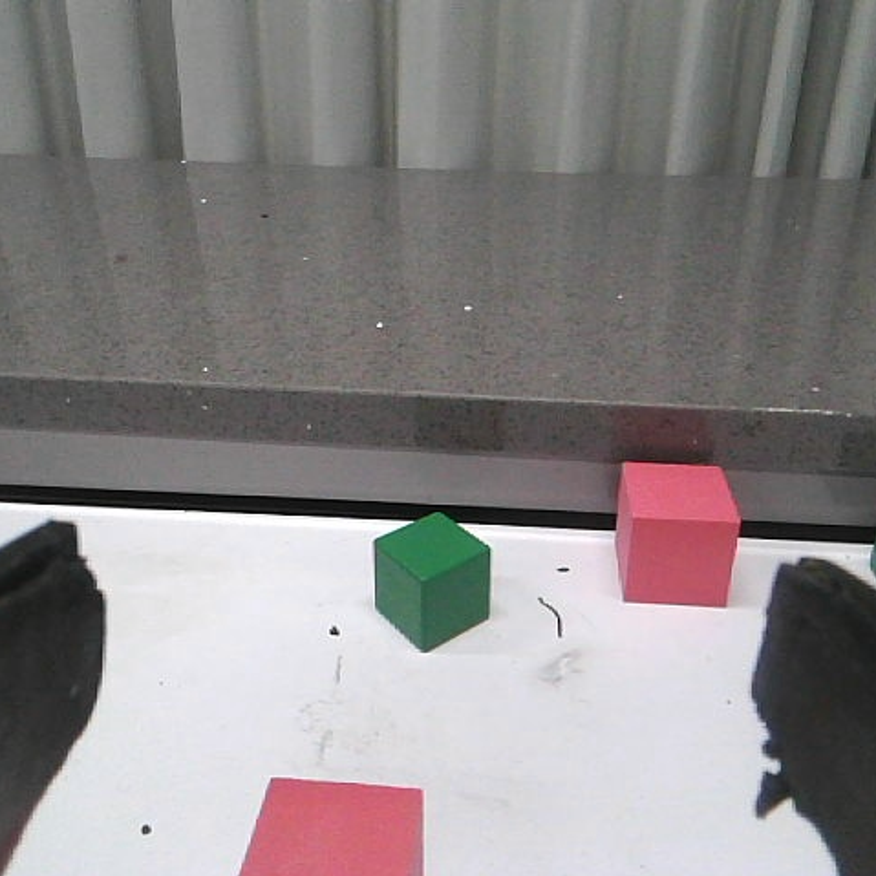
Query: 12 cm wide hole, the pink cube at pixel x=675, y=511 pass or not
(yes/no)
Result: yes
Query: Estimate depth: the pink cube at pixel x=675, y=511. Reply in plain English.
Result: 50.4 cm or so.
